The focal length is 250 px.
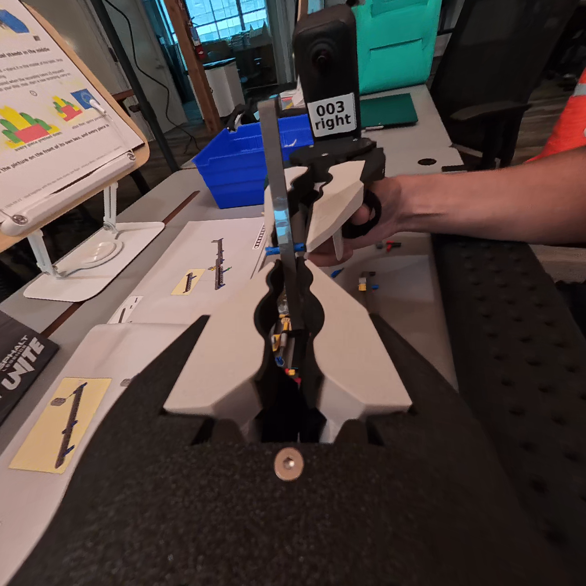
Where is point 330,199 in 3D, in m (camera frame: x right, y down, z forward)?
(0.022, -0.054, 0.143)

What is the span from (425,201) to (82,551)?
331mm

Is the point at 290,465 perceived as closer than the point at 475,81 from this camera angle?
Yes

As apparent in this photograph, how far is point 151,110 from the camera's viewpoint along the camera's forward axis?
0.661m

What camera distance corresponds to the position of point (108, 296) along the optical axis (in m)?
0.382

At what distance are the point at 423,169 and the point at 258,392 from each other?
57.3 cm

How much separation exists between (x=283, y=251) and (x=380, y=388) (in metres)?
0.088

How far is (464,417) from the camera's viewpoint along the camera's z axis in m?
0.062

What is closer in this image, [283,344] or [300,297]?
[300,297]

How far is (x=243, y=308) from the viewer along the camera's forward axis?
9.9 cm

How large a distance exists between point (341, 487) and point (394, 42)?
137.8 centimetres

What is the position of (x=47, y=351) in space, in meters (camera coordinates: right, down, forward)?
(-0.307, 0.073, 0.307)

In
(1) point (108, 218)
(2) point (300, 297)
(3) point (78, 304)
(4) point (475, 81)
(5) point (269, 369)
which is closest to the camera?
(5) point (269, 369)

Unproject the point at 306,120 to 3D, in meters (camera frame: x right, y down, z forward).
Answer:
(0.030, -0.391, 0.558)

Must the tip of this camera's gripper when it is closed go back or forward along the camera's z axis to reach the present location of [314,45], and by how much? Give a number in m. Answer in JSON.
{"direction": "forward", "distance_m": 0.023}

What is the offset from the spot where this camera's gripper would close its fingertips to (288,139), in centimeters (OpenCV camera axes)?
(-1.0, -35.0, 43.1)

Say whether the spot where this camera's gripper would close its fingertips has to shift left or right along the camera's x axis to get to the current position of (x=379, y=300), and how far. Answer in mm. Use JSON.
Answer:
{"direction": "right", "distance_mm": 101}

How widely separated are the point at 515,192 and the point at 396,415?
320 mm

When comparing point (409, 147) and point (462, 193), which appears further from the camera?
point (409, 147)

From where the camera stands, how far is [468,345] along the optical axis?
0.216 metres

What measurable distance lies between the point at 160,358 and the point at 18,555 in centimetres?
25.9

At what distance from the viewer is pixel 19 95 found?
318 mm

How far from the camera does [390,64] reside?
0.978 m

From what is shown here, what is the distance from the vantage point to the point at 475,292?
0.248m

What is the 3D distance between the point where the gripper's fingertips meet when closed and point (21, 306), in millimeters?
510

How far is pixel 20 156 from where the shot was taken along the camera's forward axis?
12.07 inches

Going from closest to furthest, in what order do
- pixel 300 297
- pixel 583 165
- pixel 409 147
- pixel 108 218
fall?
pixel 300 297, pixel 583 165, pixel 108 218, pixel 409 147
